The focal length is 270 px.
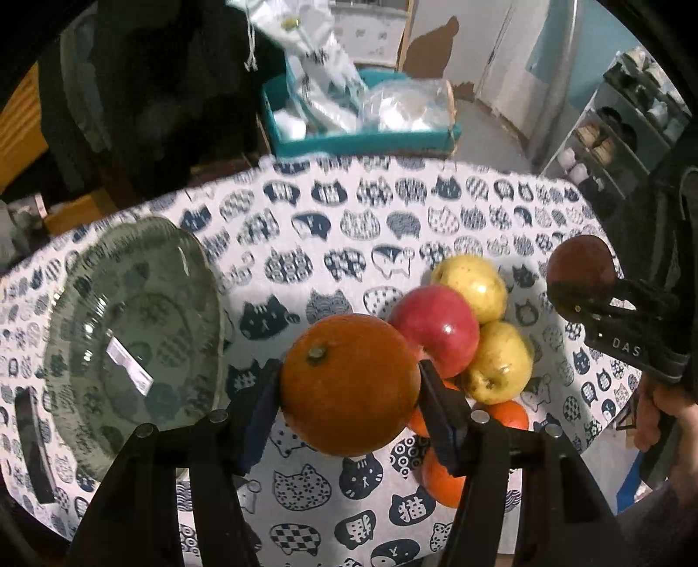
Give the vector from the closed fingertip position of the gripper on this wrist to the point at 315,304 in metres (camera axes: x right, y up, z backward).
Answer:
(-0.026, 0.027, -0.088)

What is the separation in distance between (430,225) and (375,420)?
251 mm

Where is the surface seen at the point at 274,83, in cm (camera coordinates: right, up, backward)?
(-14.8, 42.9, -40.7)

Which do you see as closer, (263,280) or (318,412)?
(318,412)

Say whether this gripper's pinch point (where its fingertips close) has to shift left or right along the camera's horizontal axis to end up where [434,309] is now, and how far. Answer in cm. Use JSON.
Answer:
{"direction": "right", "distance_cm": 5.9}

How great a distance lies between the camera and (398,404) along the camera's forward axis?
3.54 inches

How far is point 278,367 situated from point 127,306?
231 millimetres

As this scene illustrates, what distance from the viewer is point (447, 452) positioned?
0.224 feet

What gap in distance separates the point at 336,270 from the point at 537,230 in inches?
12.50

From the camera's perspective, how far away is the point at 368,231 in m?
0.267

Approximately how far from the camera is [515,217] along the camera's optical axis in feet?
1.049

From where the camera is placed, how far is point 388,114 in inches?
15.78

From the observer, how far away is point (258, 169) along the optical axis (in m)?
0.265

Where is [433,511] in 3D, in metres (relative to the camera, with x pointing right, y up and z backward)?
(0.070, -0.177, -0.156)

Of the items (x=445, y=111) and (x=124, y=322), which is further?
(x=445, y=111)

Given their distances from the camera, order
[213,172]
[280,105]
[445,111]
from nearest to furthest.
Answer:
1. [445,111]
2. [280,105]
3. [213,172]

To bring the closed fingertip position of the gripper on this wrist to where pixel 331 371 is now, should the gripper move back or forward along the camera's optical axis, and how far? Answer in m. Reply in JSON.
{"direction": "back", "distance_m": 0.039}

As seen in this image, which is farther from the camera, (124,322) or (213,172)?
(213,172)

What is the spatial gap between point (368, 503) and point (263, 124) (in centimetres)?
55.2

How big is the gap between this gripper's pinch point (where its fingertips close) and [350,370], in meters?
0.040

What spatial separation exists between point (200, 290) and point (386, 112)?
16.69 inches

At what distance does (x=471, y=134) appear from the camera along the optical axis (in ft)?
3.625

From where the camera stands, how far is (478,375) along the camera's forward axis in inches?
6.82

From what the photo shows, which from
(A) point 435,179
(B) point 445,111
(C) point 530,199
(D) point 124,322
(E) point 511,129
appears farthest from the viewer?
(E) point 511,129

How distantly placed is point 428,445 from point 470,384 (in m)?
0.064

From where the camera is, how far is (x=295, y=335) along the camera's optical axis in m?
0.202

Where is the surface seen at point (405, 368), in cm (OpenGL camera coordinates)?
(2.2, -2.8, -9.7)
